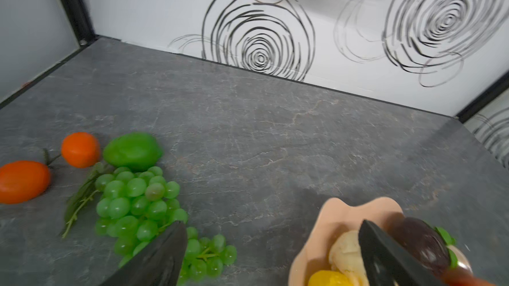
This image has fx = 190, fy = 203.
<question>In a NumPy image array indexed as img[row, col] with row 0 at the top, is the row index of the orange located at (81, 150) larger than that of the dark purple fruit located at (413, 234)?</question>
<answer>no</answer>
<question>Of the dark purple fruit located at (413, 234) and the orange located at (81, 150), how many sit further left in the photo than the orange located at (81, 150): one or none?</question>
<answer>none</answer>
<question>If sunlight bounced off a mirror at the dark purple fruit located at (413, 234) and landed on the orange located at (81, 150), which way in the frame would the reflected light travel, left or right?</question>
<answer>left</answer>
